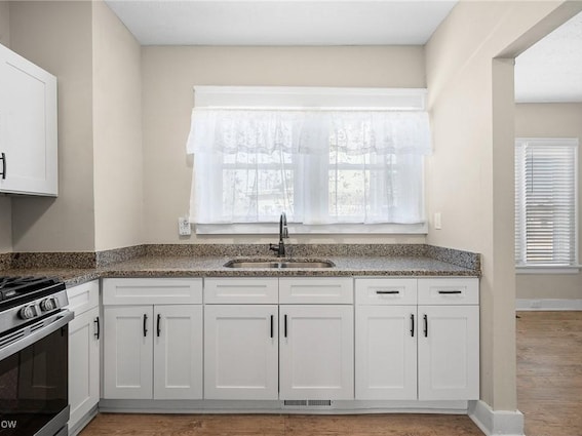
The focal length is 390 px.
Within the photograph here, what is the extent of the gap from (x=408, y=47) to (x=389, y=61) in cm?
18

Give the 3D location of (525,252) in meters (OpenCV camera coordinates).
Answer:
(2.84, 0.42, 4.80)

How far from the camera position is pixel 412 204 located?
10.2ft

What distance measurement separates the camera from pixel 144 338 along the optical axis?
7.66 ft

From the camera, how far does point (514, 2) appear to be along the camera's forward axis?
196cm

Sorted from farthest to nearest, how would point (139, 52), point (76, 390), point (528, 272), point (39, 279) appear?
1. point (528, 272)
2. point (139, 52)
3. point (76, 390)
4. point (39, 279)

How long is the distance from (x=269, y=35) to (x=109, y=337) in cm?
235

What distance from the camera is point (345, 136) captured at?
3105 millimetres

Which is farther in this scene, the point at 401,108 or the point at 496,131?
the point at 401,108

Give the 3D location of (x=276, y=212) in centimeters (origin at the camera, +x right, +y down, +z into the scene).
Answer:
(-11, -4, 314)

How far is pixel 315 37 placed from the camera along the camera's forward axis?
298 cm

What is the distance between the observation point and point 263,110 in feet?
10.1

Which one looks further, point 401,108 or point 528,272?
point 528,272

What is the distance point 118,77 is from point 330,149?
5.28 feet

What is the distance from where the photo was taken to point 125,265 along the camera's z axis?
255 centimetres

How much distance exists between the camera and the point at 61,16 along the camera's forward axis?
7.83 ft

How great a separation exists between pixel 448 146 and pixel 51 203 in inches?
103

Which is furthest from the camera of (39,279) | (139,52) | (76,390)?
(139,52)

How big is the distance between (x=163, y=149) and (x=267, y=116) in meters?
0.86

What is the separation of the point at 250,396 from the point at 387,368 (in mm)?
828

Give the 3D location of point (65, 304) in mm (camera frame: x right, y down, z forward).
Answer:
(-1048, 400, 1821)

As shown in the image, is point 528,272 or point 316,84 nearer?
point 316,84

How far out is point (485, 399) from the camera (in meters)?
2.27
